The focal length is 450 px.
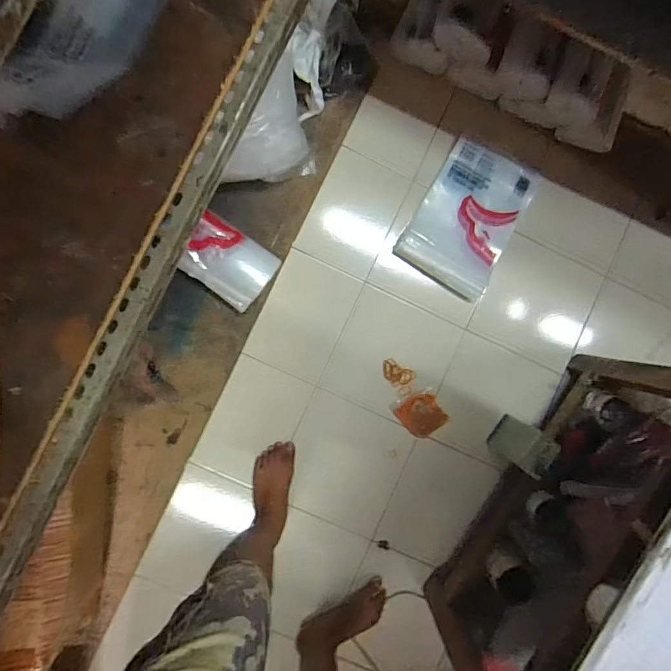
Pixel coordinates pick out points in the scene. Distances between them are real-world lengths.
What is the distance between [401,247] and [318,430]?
1.768ft

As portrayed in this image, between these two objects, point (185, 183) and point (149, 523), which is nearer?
point (185, 183)

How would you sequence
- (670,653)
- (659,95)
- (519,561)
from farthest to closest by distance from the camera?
1. (659,95)
2. (519,561)
3. (670,653)

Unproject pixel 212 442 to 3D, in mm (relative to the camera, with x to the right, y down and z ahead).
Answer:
(-318, 273, 1206)

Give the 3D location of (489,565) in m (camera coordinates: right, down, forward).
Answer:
(0.358, 0.526, 1.066)

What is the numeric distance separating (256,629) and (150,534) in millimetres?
688

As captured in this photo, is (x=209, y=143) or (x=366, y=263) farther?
(x=366, y=263)

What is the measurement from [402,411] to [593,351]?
2.254 ft

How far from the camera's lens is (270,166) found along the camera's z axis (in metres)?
1.033

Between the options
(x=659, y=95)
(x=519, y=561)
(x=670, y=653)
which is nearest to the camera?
(x=670, y=653)

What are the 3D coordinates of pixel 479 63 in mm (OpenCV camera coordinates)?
(373, -702, 1080)

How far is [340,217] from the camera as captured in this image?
1.197 metres

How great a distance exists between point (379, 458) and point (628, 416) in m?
0.617

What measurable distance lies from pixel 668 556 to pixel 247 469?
1.001 metres

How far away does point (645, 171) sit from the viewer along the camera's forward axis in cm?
130.4

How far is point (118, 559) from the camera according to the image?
1.188 meters

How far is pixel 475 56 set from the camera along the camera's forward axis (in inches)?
42.57

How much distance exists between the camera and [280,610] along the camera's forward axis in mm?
1203

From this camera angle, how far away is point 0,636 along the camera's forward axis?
0.905 meters

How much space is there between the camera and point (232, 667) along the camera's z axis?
57.5cm

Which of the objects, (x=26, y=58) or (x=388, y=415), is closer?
(x=26, y=58)

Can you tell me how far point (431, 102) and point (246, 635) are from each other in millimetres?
1223

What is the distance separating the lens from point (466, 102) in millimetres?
1154
